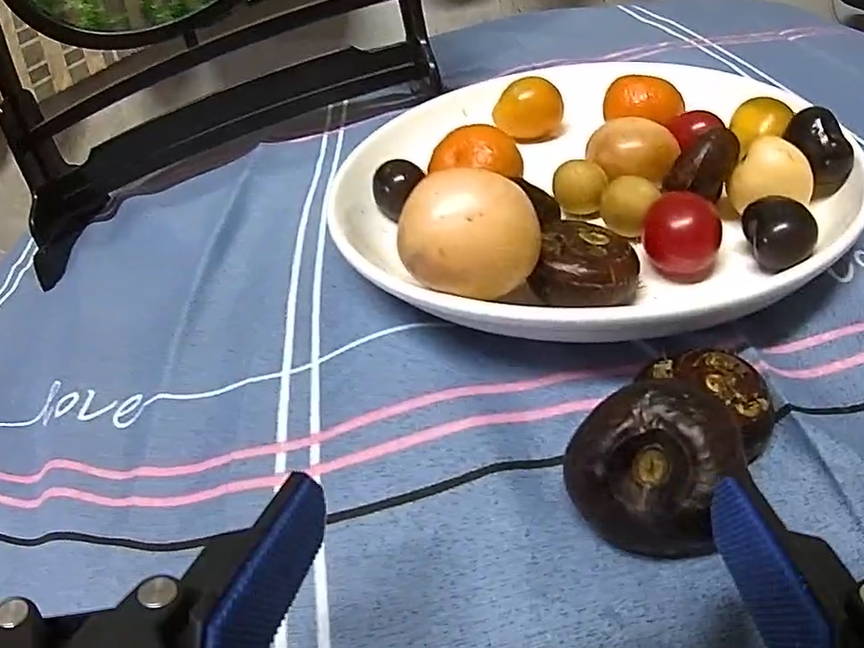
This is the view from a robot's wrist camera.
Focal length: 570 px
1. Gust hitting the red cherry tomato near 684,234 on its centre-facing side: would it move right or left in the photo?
right
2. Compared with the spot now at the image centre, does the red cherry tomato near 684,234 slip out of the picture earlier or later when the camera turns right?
later
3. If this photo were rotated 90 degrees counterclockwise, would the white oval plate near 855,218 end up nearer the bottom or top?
top
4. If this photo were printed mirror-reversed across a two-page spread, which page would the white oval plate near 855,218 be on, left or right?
left
